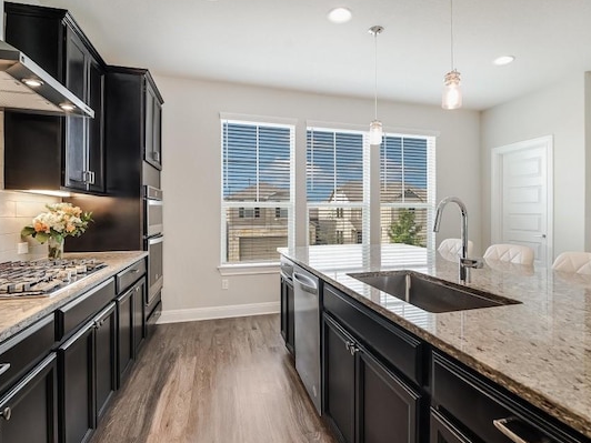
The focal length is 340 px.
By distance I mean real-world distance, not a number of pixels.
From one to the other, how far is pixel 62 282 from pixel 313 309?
4.29ft

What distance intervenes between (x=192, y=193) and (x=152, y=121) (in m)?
0.96

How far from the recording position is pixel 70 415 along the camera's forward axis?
1.63 metres

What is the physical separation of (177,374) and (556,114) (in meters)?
4.88

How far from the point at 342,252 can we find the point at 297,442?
1.36 metres

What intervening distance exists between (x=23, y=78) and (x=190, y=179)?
243 cm

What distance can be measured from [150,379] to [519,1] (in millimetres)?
3941

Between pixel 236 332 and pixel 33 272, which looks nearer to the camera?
pixel 33 272

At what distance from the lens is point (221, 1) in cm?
250

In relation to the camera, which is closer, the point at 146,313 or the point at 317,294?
the point at 317,294

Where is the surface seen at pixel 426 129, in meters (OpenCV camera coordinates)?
(1.95, -1.37, 4.92)

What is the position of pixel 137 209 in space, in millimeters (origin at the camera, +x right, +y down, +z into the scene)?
(-1362, -110, 3057)

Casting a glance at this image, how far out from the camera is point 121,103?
9.93 ft

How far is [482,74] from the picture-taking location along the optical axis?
12.3 ft

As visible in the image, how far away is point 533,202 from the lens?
4259 millimetres

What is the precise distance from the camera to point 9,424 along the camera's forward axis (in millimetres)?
1197

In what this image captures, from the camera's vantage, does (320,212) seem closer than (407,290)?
No

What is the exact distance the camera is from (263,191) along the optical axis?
4.35 meters

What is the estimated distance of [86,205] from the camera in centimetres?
303

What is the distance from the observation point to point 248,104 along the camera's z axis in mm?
4201

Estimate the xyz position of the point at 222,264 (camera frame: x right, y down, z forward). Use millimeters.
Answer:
(-860, 516, 4190)

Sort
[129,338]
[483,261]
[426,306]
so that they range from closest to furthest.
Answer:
1. [426,306]
2. [483,261]
3. [129,338]

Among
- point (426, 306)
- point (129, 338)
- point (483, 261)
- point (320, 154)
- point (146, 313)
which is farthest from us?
point (320, 154)
